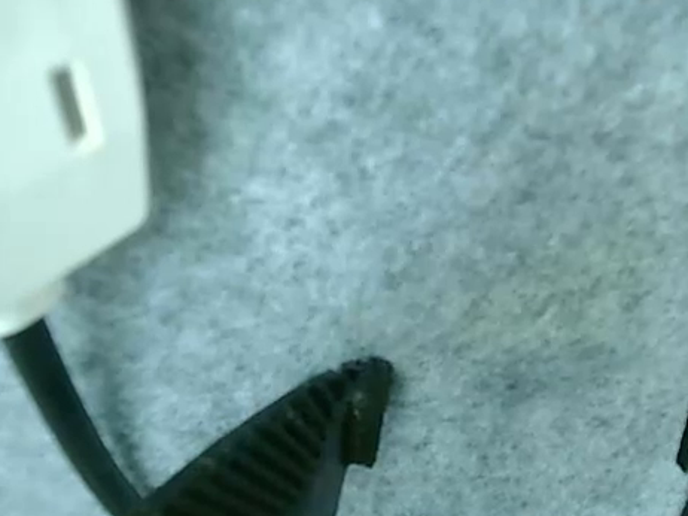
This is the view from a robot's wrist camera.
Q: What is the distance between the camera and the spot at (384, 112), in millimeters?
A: Roughly 81 millimeters.
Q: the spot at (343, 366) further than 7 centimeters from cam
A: Yes
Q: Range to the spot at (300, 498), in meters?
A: Depth: 0.088 meters.
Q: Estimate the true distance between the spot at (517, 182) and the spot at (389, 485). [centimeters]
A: The distance is about 6.7 centimeters.
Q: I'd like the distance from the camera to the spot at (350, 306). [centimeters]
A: 9.8 centimeters, roughly.
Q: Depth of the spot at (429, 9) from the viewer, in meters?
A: Its depth is about 0.074 meters.
